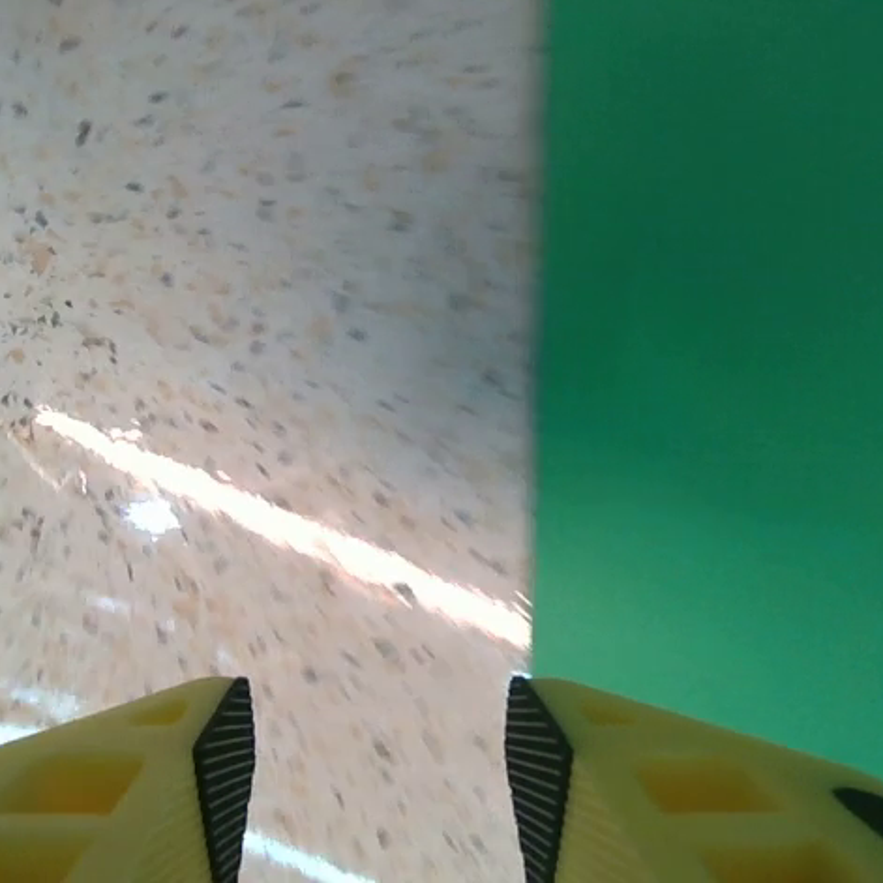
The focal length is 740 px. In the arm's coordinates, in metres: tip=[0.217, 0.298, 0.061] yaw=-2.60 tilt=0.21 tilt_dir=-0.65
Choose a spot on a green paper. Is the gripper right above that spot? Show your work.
Green paper: at (743, 359)
Where the gripper would land: (401, 540)
Gap right in the image ≈ 0.062 m
Gap up in the image ≈ 0.037 m
Image right, in the arm's axes = (cos(yaw), sin(yaw)) = (cos(-2.60), sin(-2.60)) = (-0.857, -0.516)
Image up, in the arm's axes = (-sin(yaw), cos(yaw)) = (0.516, -0.857)
Move = gap right × image right + gap up × image up = 0.062 × (-0.857, -0.516) + 0.037 × (0.516, -0.857) = (-0.034, -0.064) m
Target = tip + move = (0.217, 0.298) + (-0.034, -0.064) = (0.183, 0.234) m
Length of the move = √((-0.034)² + (-0.064)²) = 0.072 m
Lined up (within 0.02 m)? 0.072 ≥ 0.02, so no
